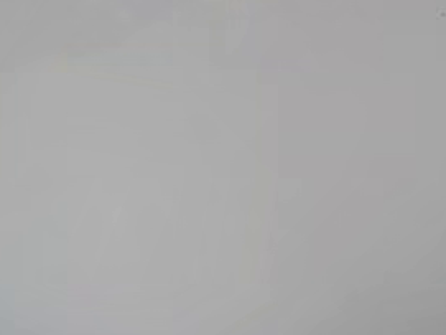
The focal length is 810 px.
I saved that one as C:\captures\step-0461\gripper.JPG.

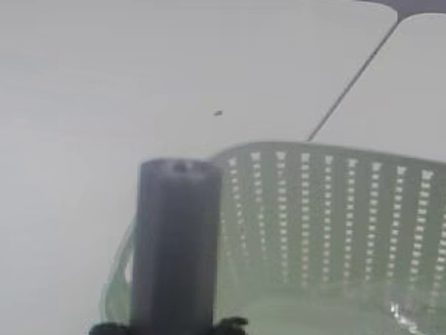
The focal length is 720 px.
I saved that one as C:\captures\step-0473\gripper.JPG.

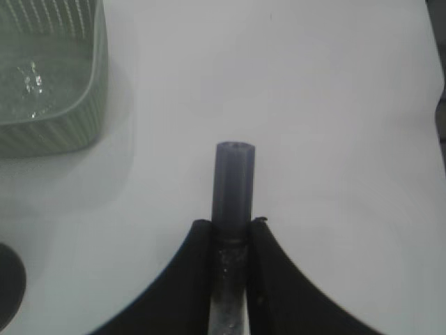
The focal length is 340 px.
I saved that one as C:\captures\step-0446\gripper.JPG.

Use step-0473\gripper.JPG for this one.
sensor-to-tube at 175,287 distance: 107 mm
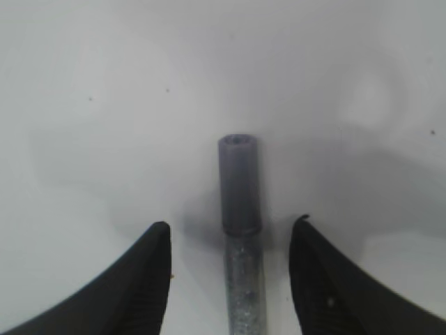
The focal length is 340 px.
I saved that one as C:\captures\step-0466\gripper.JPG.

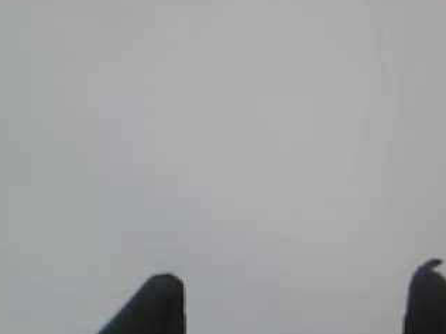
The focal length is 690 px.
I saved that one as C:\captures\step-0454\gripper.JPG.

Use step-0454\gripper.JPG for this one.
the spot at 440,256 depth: 341 mm
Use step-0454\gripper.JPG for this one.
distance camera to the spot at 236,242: 375 mm
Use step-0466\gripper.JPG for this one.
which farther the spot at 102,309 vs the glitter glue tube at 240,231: The glitter glue tube at 240,231
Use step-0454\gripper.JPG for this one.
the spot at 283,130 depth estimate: 373 mm
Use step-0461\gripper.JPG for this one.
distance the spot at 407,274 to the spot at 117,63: 165 mm
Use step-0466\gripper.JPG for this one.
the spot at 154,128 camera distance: 117 mm
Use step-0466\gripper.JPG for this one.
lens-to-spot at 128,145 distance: 122 mm
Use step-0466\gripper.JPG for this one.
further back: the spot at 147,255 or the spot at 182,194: The spot at 182,194
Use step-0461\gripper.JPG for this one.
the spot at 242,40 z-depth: 385 mm
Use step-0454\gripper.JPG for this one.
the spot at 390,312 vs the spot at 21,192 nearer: The spot at 390,312
